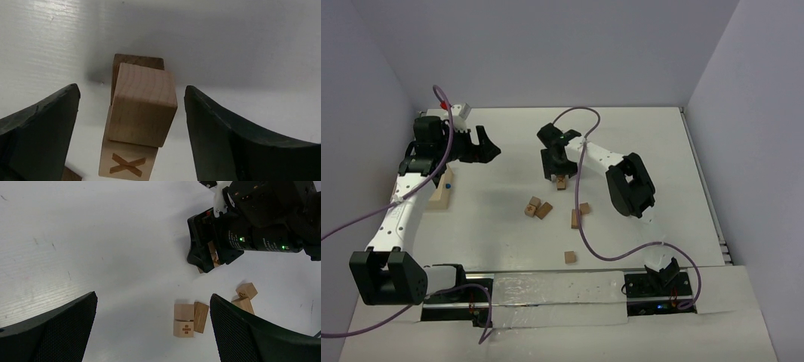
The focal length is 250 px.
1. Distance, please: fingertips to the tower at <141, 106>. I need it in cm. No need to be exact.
Approximately 3 centimetres.
